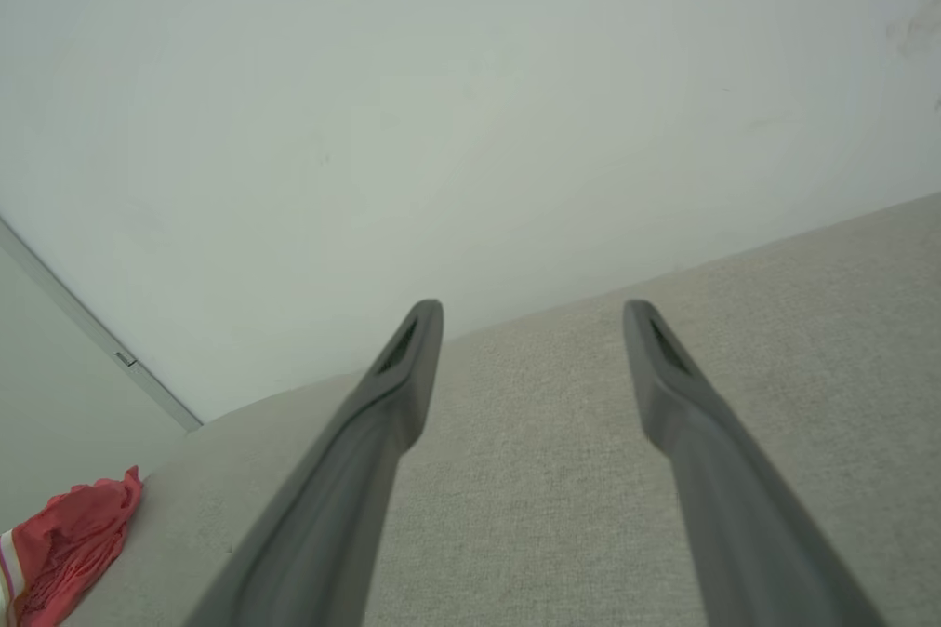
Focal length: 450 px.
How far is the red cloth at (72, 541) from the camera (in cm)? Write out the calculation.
True size ~ 8.3 cm
Edge pixels: (39, 513), (106, 569)
Size in pixels = sqrt((106 - 39)**2 + (569 - 513)**2) = 87 px
Depth = focal length * true size / size in pixels = 450 * 8.3 / 87 = 42.9 cm
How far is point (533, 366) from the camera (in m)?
0.405
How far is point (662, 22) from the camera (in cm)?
50.6
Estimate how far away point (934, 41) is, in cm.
47.3
